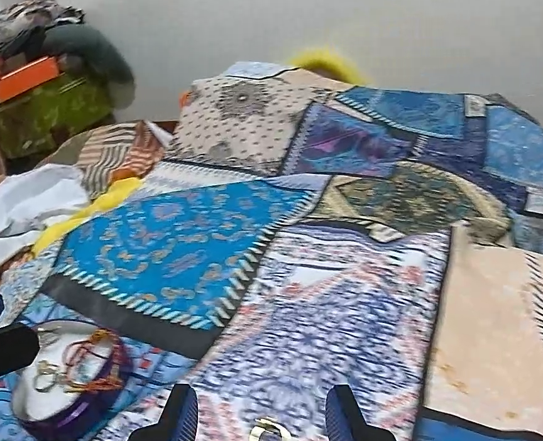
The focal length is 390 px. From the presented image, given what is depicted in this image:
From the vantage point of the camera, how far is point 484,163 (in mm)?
583

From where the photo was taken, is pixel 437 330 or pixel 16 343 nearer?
pixel 16 343

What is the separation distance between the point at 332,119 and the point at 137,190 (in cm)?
35.5

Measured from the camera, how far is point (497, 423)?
175 millimetres

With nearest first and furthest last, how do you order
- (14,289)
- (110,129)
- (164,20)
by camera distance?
(14,289) → (110,129) → (164,20)

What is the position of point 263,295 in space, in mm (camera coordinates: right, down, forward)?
(-7, 63, 321)

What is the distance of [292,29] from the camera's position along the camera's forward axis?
4.465 ft

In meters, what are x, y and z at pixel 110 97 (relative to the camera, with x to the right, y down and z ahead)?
(-0.776, -0.647, 1.758)

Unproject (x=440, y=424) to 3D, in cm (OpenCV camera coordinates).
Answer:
(9.6, 10.7, 17.8)

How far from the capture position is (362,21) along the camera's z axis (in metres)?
1.26

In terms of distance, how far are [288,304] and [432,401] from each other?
131mm

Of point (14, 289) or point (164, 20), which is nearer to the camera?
point (14, 289)

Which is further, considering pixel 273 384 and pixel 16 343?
pixel 273 384

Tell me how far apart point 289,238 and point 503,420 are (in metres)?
0.24

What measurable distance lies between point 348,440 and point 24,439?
0.26 m

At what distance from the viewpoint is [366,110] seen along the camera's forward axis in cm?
70.8

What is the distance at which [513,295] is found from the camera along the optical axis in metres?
0.28

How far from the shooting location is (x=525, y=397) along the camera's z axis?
189mm

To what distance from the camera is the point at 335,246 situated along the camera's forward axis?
1.145 feet

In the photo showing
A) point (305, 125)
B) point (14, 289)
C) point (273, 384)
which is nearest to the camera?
point (273, 384)

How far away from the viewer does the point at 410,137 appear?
0.67m

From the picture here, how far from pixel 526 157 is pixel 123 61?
159.7 cm

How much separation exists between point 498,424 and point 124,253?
352mm
